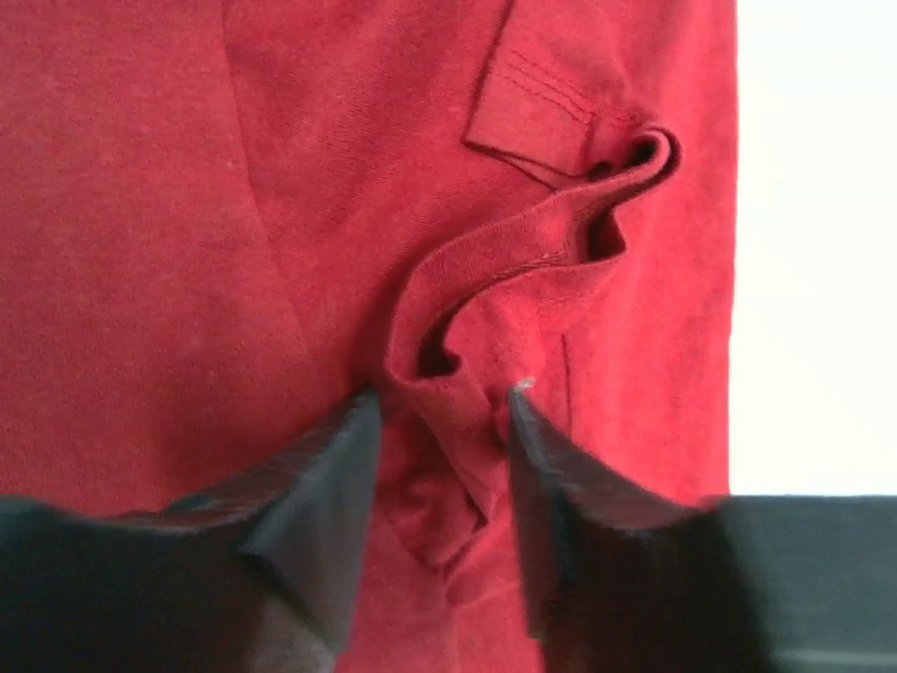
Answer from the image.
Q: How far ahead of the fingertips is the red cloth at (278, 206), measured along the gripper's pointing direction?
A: about 2.2 centimeters
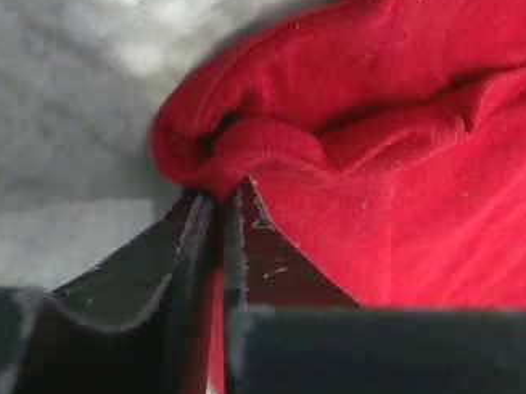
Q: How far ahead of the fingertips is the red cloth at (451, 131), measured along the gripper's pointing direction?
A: about 2.8 centimeters
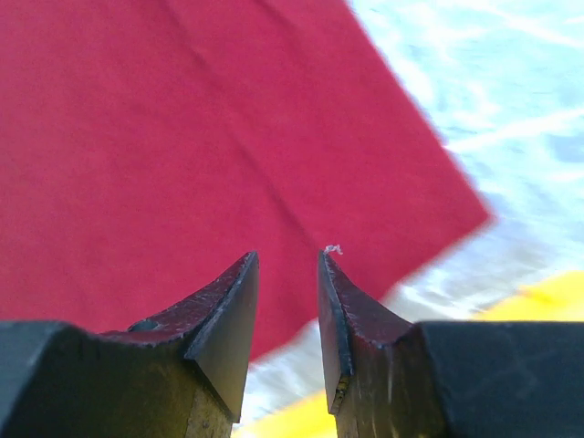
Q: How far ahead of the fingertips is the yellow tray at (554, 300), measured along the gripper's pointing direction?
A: about 3.5 centimeters
